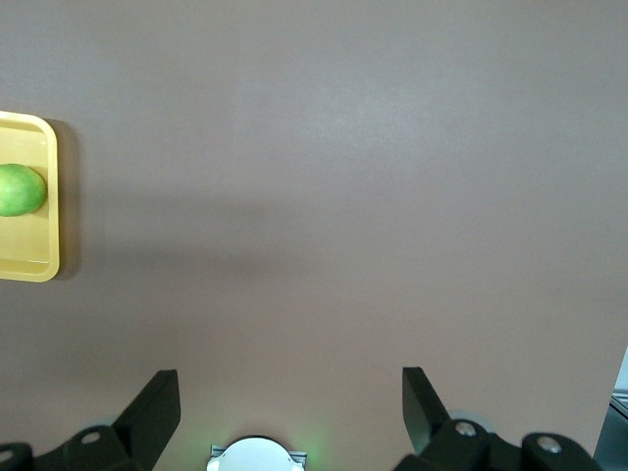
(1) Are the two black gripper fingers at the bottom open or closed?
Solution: Open, spread apart.
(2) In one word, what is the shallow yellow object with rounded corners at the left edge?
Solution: Tray
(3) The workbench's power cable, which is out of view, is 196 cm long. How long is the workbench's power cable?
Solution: The power cable is 196 cm long.
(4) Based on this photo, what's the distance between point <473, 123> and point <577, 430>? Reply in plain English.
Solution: distance from point <473, 123> to point <577, 430> is roughly 25.5 inches
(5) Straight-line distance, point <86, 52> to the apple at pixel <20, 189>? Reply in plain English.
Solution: The direct distance between point <86, 52> and the apple at pixel <20, 189> works out to 9.0 inches.
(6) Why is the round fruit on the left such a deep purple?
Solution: It's green, not purple.
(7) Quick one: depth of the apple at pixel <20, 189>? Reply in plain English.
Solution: The distance from the camera to the apple at pixel <20, 189> is 21.7 inches.
